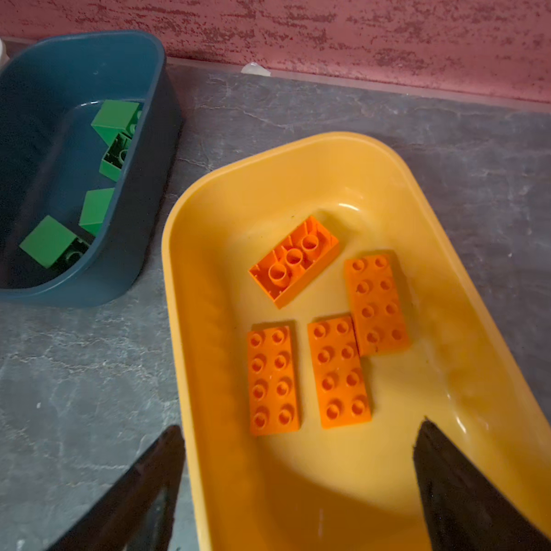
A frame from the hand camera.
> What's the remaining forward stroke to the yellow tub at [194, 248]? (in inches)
5.5
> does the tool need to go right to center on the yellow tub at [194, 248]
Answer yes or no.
No
